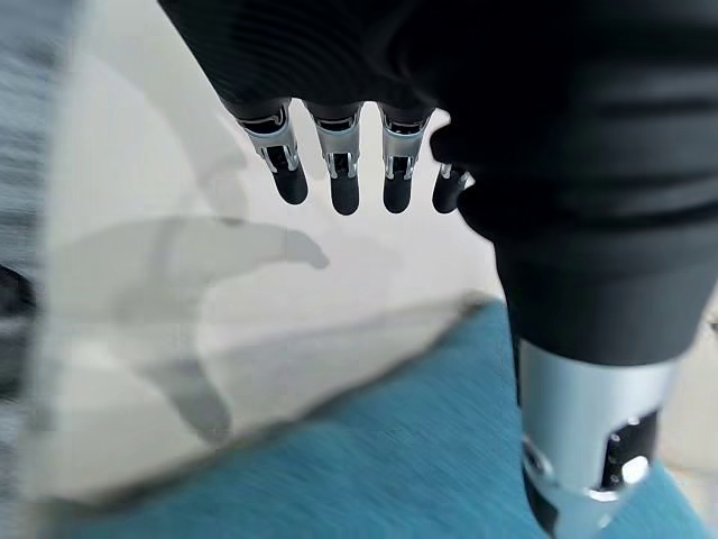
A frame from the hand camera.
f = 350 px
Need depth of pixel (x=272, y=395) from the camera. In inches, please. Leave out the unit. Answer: 7.7
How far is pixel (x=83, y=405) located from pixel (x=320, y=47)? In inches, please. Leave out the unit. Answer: 7.8
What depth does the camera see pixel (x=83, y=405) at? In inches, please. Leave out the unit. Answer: 6.8
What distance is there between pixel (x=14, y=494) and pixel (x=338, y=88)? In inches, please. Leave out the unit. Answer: 8.8
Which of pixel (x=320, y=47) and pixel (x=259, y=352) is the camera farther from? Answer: pixel (x=259, y=352)
